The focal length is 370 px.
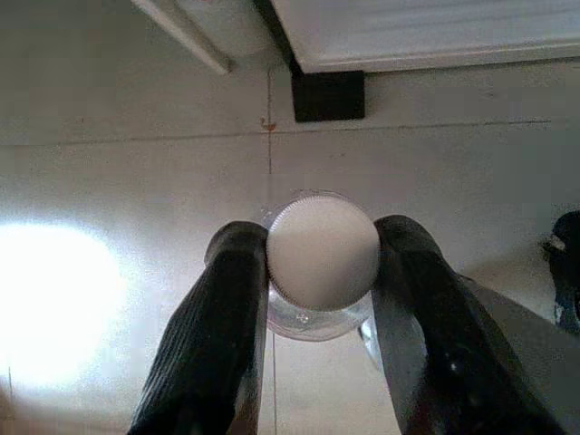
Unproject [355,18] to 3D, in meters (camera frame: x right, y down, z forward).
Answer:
(0.084, -0.262, 0.498)

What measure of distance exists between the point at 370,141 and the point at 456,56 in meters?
0.166

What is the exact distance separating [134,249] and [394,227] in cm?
67.7

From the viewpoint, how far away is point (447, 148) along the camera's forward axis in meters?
0.572

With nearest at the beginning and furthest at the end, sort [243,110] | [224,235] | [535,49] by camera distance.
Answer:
[224,235]
[535,49]
[243,110]

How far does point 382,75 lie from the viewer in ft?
1.887

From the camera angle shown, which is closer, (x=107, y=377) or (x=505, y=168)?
(x=505, y=168)

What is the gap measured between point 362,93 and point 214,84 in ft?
0.831

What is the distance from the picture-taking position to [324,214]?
9.1 cm

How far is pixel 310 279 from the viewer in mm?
87

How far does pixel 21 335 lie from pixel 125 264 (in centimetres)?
30.3

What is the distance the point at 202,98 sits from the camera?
641 millimetres

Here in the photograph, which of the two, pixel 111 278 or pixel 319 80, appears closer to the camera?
pixel 319 80

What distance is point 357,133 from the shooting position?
59.3cm

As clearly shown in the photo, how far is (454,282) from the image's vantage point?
0.071m

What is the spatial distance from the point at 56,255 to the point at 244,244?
786mm

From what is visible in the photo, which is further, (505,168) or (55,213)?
(55,213)

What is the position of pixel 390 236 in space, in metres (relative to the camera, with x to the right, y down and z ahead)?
(0.023, 0.006, 0.089)

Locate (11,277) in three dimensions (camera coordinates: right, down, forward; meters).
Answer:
(-0.578, 0.134, 0.752)

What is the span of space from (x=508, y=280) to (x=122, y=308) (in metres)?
0.675

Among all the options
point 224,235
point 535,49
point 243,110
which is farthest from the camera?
point 243,110

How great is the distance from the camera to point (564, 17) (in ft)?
1.506

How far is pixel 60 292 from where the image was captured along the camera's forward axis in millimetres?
730
